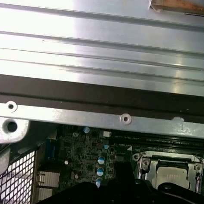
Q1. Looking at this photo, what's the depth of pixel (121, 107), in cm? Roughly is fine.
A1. 7 centimetres.

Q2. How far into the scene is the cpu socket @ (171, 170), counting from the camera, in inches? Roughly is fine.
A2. 8 inches.

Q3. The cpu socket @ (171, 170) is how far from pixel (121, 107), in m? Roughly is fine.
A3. 0.18 metres.

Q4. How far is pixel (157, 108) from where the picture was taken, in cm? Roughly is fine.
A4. 7 centimetres.

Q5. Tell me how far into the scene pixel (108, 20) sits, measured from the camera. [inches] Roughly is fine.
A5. 10 inches.

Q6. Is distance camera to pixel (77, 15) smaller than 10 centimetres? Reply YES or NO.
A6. NO.

